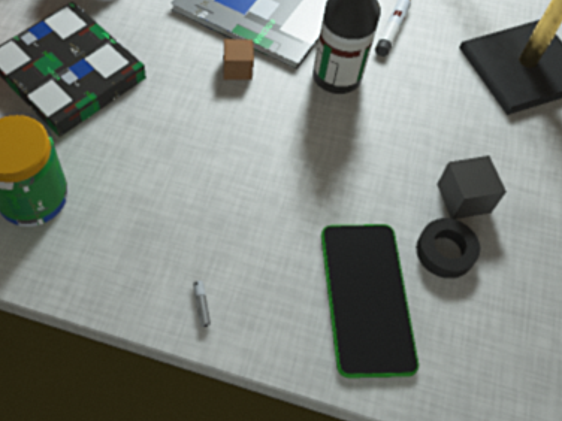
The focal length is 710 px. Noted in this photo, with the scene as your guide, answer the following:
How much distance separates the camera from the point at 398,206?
0.760 m

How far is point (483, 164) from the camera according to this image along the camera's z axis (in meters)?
0.741

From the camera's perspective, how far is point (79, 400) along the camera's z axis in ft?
4.026

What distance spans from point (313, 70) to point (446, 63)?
16.2 centimetres

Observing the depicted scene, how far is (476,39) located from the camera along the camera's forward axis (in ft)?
2.836

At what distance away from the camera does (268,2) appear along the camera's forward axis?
873 millimetres

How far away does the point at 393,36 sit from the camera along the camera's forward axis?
85.7cm

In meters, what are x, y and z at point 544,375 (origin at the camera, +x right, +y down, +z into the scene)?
(0.240, 0.150, 0.686)

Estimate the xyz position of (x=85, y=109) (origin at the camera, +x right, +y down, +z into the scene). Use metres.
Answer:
(-0.217, -0.112, 0.767)

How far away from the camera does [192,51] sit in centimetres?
84.1

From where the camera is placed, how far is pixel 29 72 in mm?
775

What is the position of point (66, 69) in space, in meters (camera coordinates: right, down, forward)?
(-0.245, -0.161, 0.781)

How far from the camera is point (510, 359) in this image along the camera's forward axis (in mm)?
690
